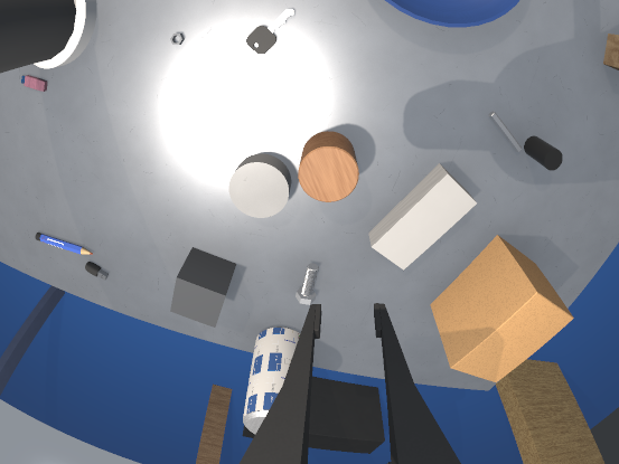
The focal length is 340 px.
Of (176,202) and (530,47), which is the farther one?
(176,202)

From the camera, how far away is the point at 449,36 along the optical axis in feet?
0.747

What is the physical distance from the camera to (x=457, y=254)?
0.338m

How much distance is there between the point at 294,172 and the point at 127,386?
269.4 cm

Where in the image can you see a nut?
(175, 36)

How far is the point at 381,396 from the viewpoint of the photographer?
82.73 inches

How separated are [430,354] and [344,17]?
413 mm

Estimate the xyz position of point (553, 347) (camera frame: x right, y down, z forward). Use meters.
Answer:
(1.666, 0.797, 1.847)

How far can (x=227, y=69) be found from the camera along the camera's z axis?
0.253 m

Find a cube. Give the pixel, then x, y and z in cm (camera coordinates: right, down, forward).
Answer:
[202,286], at (-10.1, 5.0, 30.8)

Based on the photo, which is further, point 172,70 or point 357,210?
point 357,210

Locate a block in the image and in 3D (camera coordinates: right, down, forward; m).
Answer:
(421, 218), at (0.098, -0.012, 0.289)

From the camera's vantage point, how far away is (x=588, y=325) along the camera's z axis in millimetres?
1742

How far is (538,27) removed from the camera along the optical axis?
211 millimetres

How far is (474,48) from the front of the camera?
0.756ft

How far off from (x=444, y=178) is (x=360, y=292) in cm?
16.1

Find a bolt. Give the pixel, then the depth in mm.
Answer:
(307,287), 350 mm

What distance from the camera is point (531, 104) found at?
0.816 feet

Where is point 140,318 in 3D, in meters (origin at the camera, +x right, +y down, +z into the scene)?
(-0.227, 0.112, 0.411)

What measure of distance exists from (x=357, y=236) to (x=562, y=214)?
23.2 centimetres

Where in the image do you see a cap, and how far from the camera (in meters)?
[260,186], 0.284 meters

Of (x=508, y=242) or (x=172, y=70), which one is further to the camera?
(x=508, y=242)

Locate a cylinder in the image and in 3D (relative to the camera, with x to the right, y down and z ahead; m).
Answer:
[328,167], at (0.014, -0.048, 0.248)
